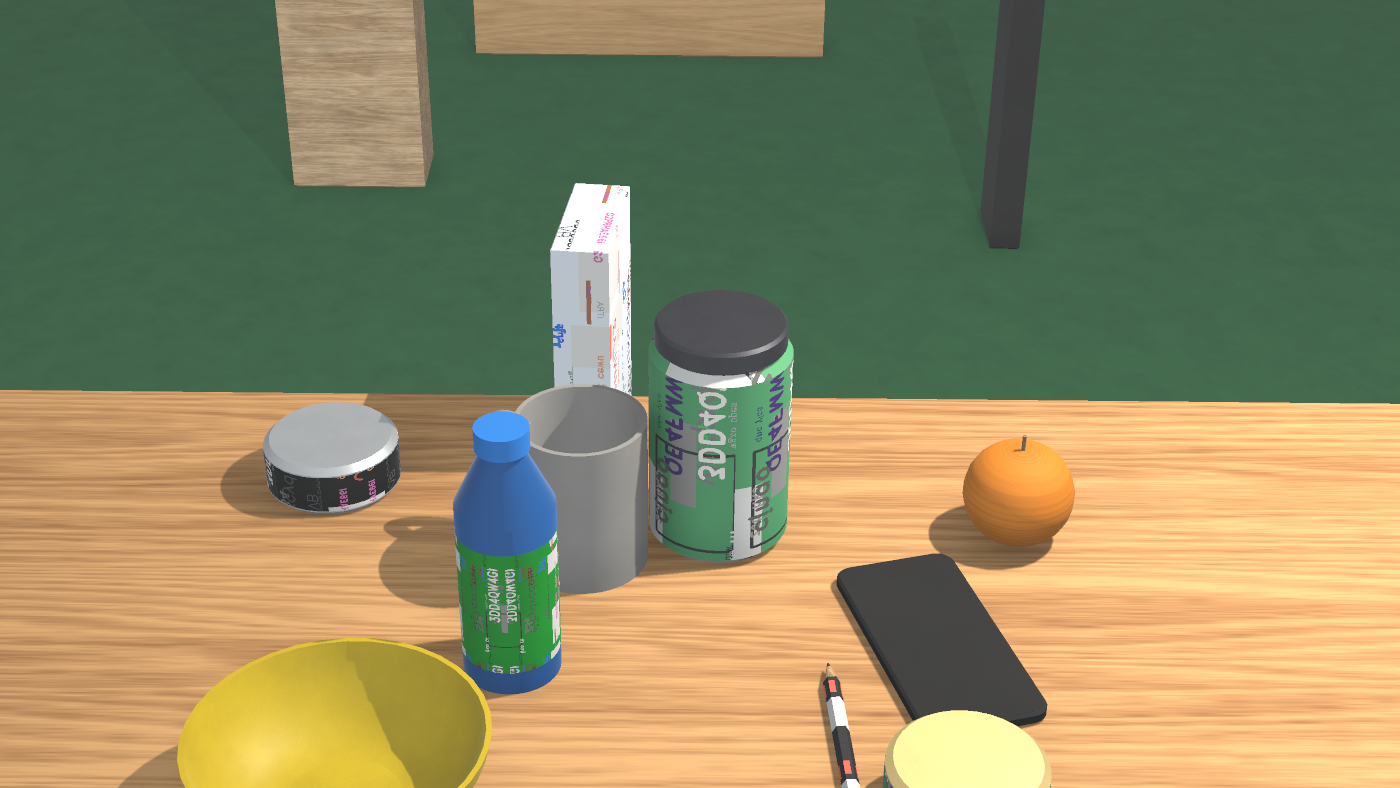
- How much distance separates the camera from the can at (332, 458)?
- around 1268 millimetres
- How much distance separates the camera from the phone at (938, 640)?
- around 1164 millimetres
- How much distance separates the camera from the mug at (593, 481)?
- around 1170 millimetres
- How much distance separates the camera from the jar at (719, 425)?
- around 1179 millimetres
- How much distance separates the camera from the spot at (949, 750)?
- around 1045 millimetres
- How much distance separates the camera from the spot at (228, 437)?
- around 1352 millimetres
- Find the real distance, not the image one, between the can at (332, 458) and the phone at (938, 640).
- around 393 millimetres
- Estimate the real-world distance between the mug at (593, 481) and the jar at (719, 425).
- around 80 millimetres
